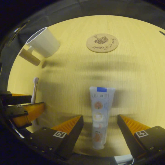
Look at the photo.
Please report the distance between the lens and the point at [160, 54]. A rough figure will do.
4 inches

Could you check if the point at [110, 45] is closer to the camera than 9 inches? Answer yes or no.
Yes

Of the point at [142, 126] and the coaster at [102, 43], which sits deeper in the scene?
The coaster at [102, 43]

Where along the depth axis is the point at [111, 35], counting from the camera? A rough figure will do.
7 inches

I need to know: is the point at [104, 58] over 9 inches from the camera? Answer yes or no.
No

Give the depth of the point at [140, 70] relative to the camera. A rough figure will do.
5 inches

